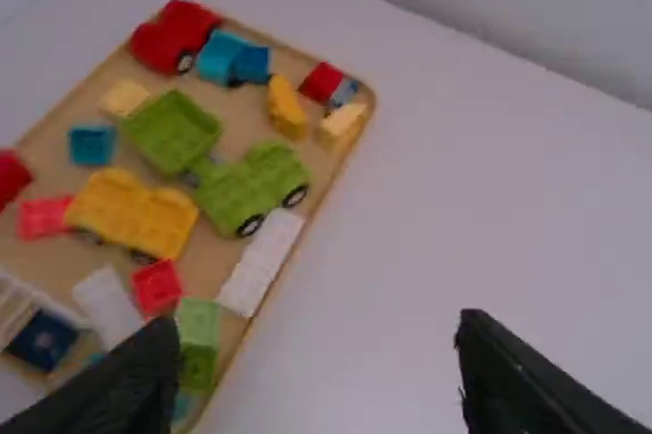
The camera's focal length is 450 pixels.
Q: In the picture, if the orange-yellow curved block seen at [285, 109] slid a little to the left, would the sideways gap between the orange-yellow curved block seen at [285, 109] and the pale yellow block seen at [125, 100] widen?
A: no
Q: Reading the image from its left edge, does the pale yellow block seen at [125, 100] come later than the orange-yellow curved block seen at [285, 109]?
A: no
